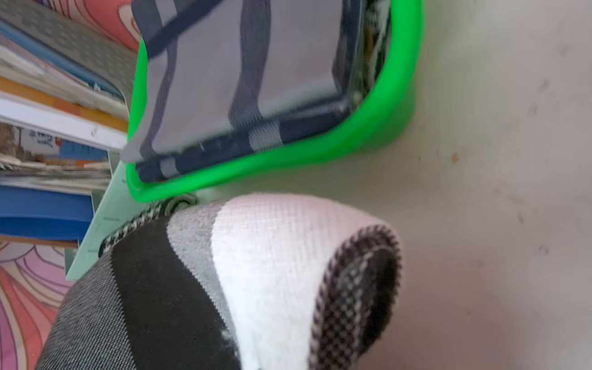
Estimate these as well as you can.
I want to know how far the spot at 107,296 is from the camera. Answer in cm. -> approx. 20.5 centimeters
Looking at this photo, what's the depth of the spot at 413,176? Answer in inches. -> approx. 9.7 inches
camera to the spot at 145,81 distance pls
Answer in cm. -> approx. 43.6 centimeters
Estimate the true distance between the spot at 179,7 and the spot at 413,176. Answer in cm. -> approx. 29.1 centimeters
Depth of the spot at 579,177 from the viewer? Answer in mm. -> approx. 178 millimeters
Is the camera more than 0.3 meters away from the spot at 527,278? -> nope
